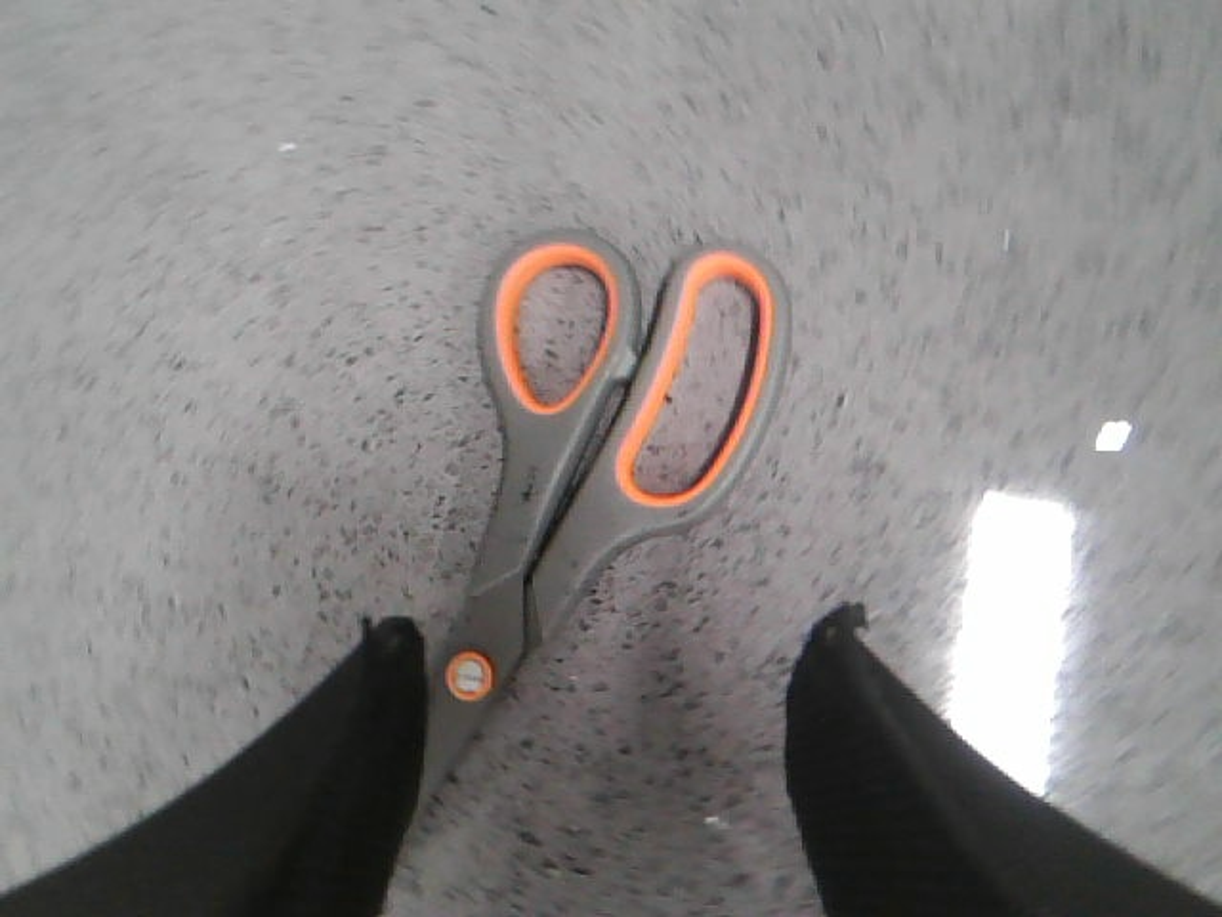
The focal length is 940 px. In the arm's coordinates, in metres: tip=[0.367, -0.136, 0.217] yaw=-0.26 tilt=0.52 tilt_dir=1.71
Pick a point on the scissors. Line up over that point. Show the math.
Scissors: at (569, 507)
Spot straight below the gripper: (695, 617)
Error right in the image ≈ -0.029 m
Error up in the image ≈ 0.025 m
Image right, in the arm's axes = (cos(yaw), sin(yaw)) = (cos(-0.26), sin(-0.26)) = (0.966, -0.257)
Image up, in the arm's axes = (-sin(yaw), cos(yaw)) = (0.257, 0.966)
Move = error right × image right + error up × image up = -0.029 × (0.966, -0.257) + 0.025 × (0.257, 0.966) = (-0.022, 0.032) m
Goal = tip + move = (0.367, -0.136) + (-0.022, 0.032) = (0.345, -0.104) m
Length of the move = √((-0.022)² + 0.032²) = 0.039 m
Lined up before the move (within 0.02 m)? 0.039 ≥ 0.02, so no
